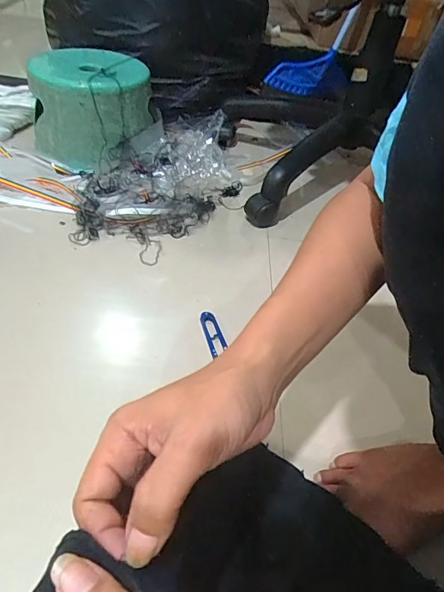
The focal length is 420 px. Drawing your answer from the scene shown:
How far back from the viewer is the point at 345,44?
3.709 feet

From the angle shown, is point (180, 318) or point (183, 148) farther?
point (183, 148)

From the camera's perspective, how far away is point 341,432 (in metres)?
0.503

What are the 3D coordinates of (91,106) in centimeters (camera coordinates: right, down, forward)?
(-23.5, -34.2, 75.4)

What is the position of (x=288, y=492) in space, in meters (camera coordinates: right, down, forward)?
(0.068, 0.201, 0.428)

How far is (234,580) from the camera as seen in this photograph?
372 millimetres

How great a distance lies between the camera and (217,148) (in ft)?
2.944

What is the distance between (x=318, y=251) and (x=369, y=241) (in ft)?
0.136

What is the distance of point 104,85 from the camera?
2.426ft

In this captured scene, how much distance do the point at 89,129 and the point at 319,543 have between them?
2.458 feet

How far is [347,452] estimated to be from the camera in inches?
18.44

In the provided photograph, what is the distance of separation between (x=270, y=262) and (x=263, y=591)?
18.71 inches

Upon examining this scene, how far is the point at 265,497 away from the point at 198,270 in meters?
0.361

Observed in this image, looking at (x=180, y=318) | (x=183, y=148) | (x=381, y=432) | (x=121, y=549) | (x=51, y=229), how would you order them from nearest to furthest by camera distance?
1. (x=121, y=549)
2. (x=381, y=432)
3. (x=180, y=318)
4. (x=51, y=229)
5. (x=183, y=148)

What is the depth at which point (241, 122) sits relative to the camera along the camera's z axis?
39.80 inches

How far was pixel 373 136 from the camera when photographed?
0.867 metres

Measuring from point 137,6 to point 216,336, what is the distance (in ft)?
2.110

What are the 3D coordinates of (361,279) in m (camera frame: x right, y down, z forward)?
(0.117, -0.014, 0.352)

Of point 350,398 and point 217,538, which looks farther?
point 350,398

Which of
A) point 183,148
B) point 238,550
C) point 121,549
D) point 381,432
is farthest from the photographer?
point 183,148

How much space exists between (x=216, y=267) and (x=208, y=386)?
45.0cm

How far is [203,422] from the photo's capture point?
0.734ft

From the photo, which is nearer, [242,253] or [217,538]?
[217,538]
